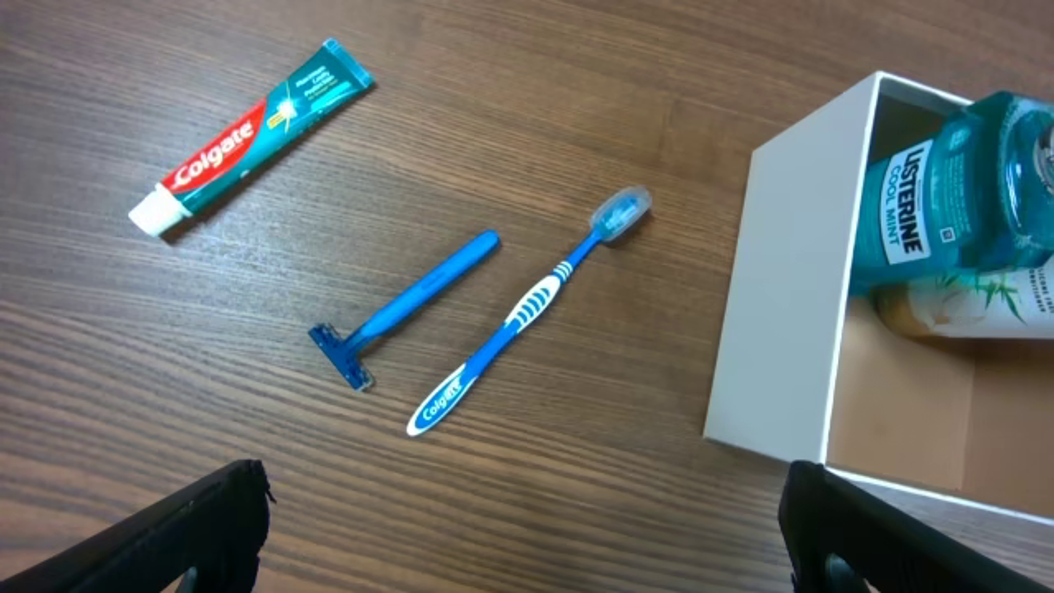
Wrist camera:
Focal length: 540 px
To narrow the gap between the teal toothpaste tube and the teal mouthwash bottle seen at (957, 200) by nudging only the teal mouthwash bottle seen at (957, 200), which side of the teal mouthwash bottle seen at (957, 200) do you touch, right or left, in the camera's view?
Right.
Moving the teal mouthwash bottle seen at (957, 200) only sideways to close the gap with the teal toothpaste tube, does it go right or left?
Left.
